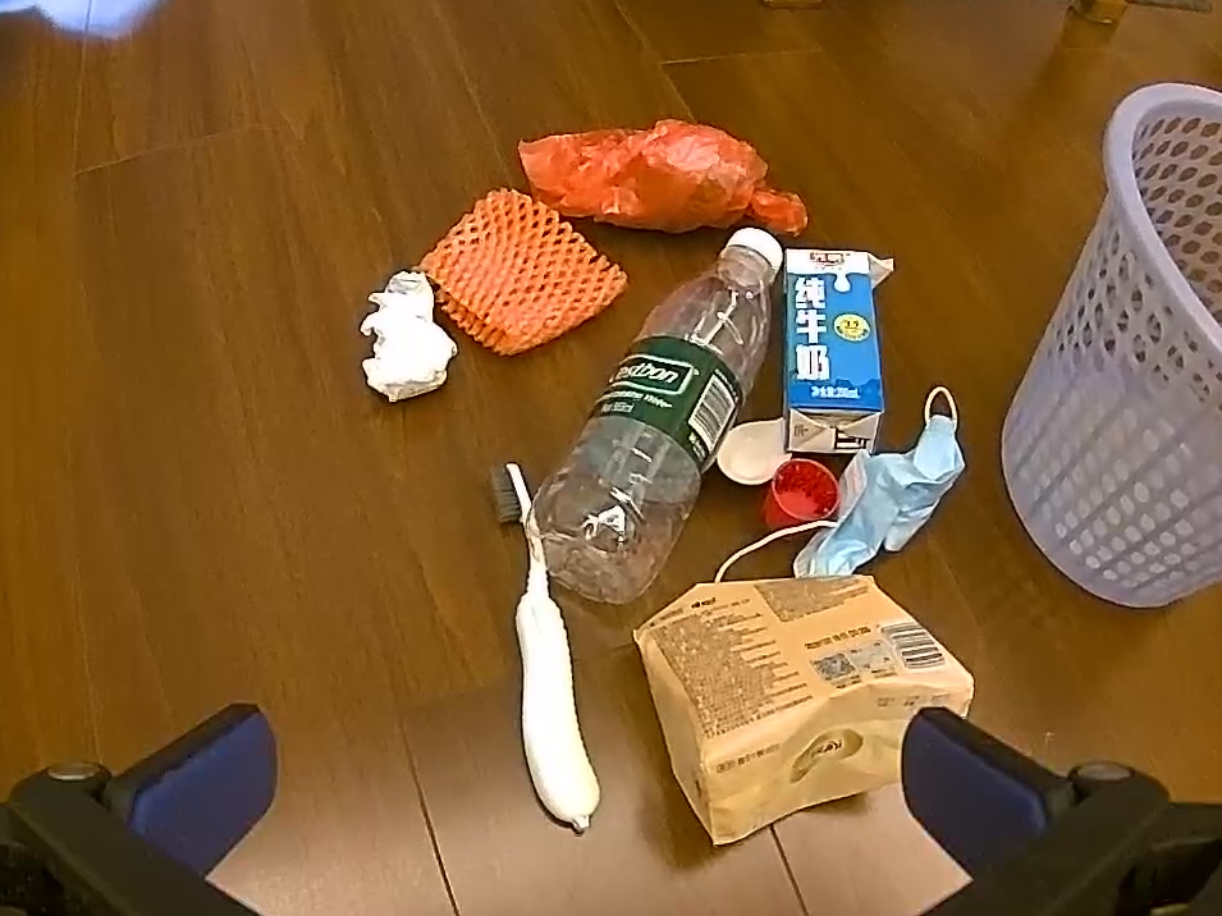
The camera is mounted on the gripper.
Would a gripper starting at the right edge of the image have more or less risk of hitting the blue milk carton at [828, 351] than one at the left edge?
more
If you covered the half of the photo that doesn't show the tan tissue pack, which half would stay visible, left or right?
right
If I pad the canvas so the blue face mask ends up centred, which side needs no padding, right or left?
left
